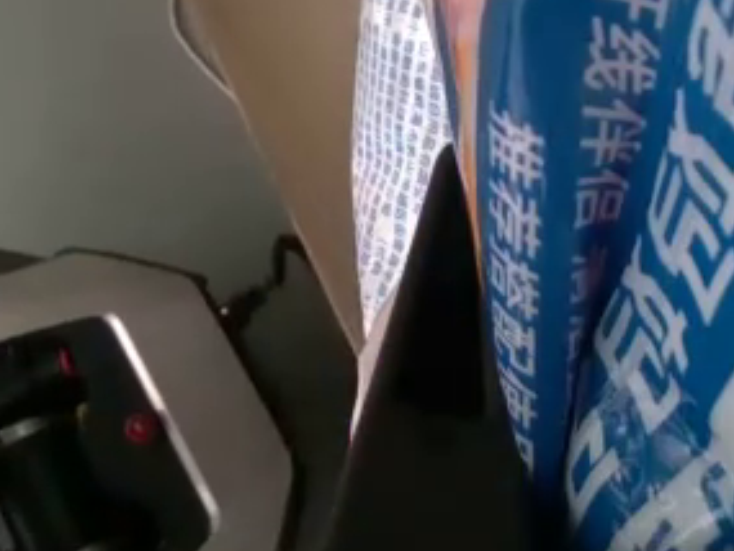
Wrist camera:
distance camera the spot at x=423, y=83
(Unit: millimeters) The camera is 111 millimeters from the spot at x=423, y=83.
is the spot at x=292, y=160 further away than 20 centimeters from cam Yes.
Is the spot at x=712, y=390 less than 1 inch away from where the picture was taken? No.
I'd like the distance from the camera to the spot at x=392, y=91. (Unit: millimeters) 121 millimeters.
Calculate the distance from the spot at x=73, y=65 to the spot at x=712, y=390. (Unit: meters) ~1.321 meters
